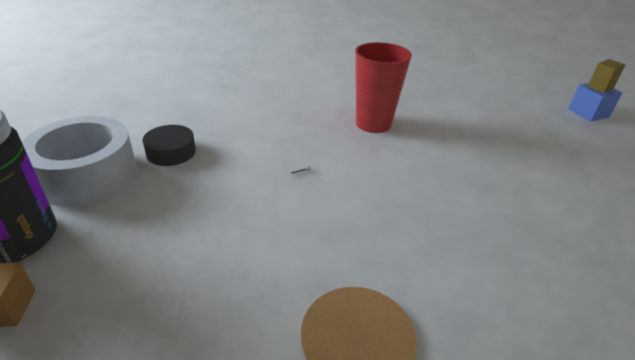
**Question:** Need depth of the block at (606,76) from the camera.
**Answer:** Relative to the camera, the block at (606,76) sits at a depth of 61.8 centimetres.

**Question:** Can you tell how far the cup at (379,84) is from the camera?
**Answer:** The camera is separated from the cup at (379,84) by 54.2 centimetres.

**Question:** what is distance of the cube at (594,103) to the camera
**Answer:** The camera is separated from the cube at (594,103) by 63.5 centimetres.

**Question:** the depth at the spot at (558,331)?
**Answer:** As far as I can tell, the spot at (558,331) is 35.5 centimetres from the camera.

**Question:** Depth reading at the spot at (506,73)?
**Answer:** From where the picture was taken, the spot at (506,73) is about 78.1 centimetres away.

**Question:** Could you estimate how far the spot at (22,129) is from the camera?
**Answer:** The camera is separated from the spot at (22,129) by 56.5 centimetres.

